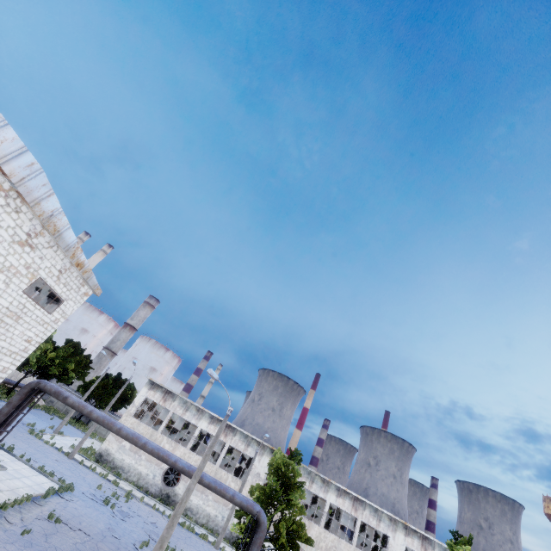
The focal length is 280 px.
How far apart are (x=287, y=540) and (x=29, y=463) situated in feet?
66.2

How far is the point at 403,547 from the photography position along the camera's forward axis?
3234 cm

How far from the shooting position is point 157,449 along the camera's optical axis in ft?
56.4

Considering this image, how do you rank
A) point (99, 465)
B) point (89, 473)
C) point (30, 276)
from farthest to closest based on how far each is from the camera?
point (99, 465) > point (89, 473) > point (30, 276)

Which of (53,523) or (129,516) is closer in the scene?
(53,523)

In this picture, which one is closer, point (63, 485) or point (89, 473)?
point (63, 485)

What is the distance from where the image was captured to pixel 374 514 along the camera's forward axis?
33469mm

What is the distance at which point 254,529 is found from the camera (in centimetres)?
1694

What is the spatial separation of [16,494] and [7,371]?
7580mm

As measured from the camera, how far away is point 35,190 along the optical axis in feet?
38.7

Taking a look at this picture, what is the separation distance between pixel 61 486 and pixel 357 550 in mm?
31845

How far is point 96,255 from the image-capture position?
6688 cm

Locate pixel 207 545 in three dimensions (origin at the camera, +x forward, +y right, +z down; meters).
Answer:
(25.70, -6.39, 25.18)

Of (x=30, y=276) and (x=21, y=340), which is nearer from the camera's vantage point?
(x=30, y=276)

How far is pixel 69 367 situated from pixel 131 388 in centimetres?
1919

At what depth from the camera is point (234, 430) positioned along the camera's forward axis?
35.3 meters

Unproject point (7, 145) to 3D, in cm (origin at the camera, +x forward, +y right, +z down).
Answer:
(1012, -985, -476)

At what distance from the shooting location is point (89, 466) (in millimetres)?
27859

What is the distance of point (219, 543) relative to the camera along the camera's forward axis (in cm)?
2625

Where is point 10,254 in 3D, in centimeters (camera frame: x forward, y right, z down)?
(1238, -1190, -95)

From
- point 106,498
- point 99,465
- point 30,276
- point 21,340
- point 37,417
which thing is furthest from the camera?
point 37,417

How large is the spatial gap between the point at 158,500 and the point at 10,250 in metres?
31.5

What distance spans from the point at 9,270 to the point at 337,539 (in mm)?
40725
